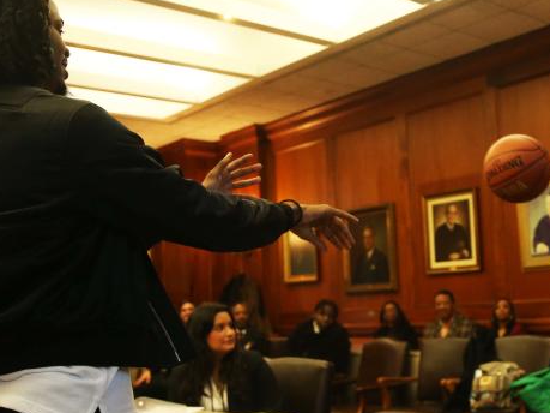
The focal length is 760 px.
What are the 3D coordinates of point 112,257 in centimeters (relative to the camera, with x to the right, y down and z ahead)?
(-24, 8, 118)

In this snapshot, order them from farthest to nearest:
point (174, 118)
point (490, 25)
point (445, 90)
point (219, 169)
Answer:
point (174, 118) > point (445, 90) > point (490, 25) > point (219, 169)

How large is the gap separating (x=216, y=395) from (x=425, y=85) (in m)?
4.48

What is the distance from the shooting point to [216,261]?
32.2ft

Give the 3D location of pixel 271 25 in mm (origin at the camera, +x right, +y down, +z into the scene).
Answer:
(-17, -1344, 5748)

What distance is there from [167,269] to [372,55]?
4.80 meters

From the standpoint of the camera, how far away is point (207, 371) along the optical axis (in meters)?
3.63

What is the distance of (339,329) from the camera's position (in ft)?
22.8

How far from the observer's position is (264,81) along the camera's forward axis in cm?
727

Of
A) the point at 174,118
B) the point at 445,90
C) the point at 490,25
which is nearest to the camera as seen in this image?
the point at 490,25

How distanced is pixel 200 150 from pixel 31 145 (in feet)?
29.0

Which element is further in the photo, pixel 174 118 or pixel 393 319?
pixel 174 118

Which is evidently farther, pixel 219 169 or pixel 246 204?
pixel 219 169

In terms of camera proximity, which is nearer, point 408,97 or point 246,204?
point 246,204

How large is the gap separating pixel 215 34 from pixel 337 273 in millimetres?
2884

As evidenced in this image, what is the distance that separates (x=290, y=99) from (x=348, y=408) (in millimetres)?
3432

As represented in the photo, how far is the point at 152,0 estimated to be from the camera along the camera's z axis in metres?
5.34

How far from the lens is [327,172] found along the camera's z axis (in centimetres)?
836

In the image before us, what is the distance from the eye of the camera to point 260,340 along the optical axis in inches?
277

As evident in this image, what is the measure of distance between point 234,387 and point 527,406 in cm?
189

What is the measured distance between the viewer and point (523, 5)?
5566mm

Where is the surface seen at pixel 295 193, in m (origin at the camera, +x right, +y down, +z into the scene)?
(0.25, -0.15, 8.88)

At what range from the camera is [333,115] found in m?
8.26
